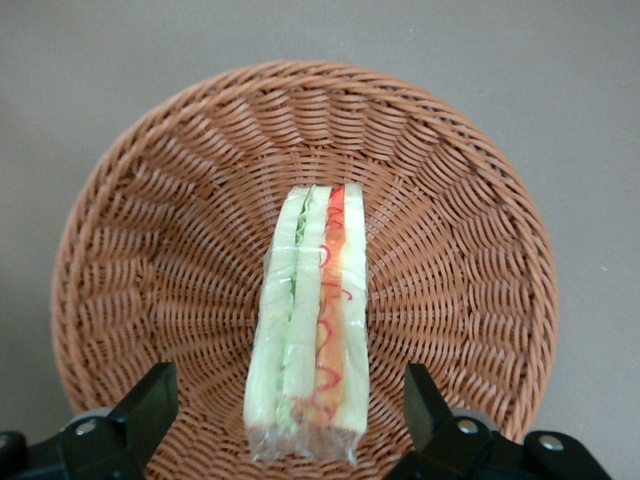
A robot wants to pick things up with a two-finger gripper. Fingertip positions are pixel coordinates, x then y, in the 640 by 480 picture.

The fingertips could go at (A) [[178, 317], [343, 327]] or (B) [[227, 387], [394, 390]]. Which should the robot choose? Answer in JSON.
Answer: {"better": "B", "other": "finger_hits_object"}

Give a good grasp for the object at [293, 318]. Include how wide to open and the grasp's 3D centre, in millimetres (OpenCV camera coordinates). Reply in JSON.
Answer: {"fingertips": [[222, 362], [396, 379]], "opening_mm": 79, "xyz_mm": [-6, 57, 175]}

